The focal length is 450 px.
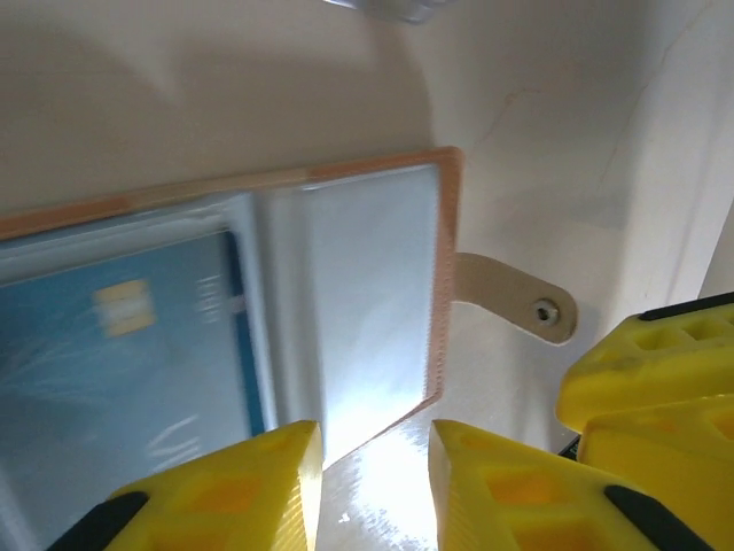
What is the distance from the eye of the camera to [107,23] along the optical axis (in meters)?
0.083

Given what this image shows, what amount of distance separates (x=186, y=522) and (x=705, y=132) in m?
0.403

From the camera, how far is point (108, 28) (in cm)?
8.3

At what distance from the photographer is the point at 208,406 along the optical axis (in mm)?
109

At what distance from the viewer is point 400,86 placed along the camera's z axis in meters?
0.132

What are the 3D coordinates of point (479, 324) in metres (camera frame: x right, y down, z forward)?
(0.052, 0.023, 0.208)

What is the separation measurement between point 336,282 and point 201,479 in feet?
0.226

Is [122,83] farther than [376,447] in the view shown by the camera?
No

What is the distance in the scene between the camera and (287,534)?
0.203 ft

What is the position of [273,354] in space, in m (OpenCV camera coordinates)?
(-0.024, 0.021, 0.117)

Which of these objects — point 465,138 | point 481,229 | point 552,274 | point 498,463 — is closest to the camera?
point 498,463

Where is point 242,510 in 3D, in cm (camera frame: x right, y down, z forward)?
(-1.7, 3.3, 6.2)

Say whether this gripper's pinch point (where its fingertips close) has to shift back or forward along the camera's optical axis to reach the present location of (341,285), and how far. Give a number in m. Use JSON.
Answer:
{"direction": "forward", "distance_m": 0.037}

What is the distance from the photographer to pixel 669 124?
10.82 inches

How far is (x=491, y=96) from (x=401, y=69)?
45 millimetres

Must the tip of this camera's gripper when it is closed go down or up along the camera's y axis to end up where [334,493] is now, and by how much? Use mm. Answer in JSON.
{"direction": "down", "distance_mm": 52}

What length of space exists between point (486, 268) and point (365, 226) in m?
0.059

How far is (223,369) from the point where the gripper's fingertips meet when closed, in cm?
4.1

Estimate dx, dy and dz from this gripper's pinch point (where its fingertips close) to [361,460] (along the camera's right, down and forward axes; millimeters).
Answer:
(-4, 41, 90)

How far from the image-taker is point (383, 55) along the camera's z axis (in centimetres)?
12.5

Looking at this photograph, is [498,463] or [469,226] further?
[469,226]

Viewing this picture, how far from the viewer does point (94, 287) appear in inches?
3.32

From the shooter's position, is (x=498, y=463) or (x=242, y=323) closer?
(x=498, y=463)

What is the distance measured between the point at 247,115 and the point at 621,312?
327 millimetres

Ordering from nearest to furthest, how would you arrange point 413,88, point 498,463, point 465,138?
point 498,463, point 413,88, point 465,138

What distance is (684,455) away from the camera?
0.277 feet

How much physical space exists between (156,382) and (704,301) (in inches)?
5.86
